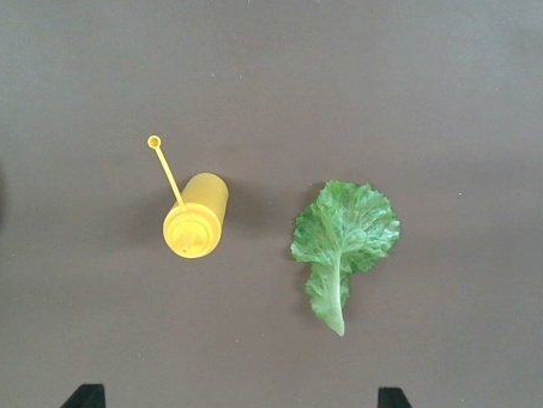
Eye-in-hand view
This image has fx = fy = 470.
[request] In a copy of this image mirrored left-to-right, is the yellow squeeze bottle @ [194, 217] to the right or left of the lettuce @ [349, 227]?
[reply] Right.
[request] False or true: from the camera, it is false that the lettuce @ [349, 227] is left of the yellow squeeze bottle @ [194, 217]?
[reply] True.
